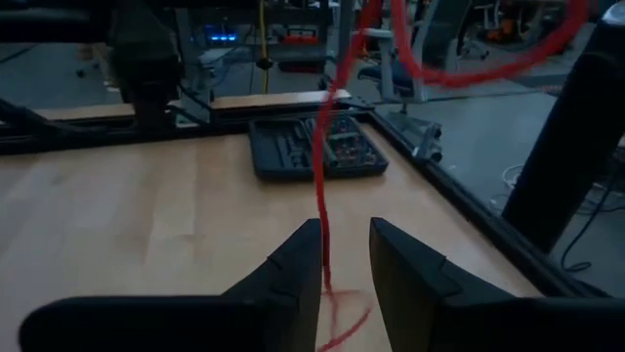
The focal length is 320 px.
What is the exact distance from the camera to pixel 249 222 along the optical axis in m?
0.349

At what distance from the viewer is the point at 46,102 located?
250.0cm

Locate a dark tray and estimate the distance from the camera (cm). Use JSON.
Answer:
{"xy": [281, 154], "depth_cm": 44.9}

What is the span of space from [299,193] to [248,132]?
18.9 centimetres

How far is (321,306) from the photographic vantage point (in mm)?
266

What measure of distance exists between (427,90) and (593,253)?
2140mm

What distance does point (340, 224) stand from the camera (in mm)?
351

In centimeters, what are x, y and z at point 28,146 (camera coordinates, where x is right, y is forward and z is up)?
(-40.9, 44.7, 4.5)

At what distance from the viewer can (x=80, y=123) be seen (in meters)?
0.493

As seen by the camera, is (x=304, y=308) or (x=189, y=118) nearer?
(x=304, y=308)

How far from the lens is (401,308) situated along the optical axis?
0.250ft

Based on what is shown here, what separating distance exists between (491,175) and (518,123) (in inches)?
41.37

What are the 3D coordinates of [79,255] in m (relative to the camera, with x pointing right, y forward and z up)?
(-0.224, 0.299, -0.075)

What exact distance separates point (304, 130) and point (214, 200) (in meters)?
0.195

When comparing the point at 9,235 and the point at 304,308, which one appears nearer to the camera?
the point at 304,308

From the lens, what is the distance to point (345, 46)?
2.562 meters

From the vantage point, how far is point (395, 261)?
7.9 centimetres

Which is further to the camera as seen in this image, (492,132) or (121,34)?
(492,132)
